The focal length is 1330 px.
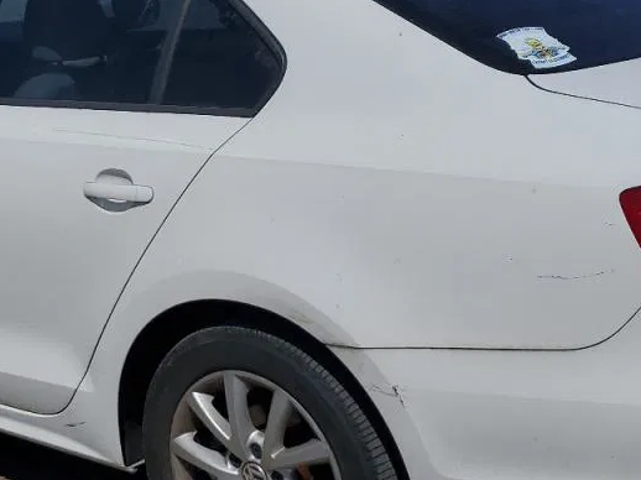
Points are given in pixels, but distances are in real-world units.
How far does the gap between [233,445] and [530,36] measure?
1.17m

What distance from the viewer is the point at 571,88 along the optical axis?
2766 millimetres

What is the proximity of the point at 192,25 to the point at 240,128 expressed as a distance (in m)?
0.37

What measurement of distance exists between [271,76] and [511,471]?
1.03 m

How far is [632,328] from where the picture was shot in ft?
8.40

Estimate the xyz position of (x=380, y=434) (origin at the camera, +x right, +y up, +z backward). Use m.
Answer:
(0.13, -0.42, -2.90)

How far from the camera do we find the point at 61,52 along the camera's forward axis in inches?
138

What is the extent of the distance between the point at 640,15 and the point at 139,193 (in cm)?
134

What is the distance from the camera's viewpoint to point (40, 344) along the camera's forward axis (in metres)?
3.43

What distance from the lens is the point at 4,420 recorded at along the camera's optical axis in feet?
11.9

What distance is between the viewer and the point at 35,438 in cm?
355

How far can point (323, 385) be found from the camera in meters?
2.89

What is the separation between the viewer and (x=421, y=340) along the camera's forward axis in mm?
2739

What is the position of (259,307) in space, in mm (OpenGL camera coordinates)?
(-136, -148, -2928)

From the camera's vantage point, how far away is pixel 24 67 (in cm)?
356

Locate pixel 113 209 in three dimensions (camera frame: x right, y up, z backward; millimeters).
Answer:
(-499, 73, -3166)
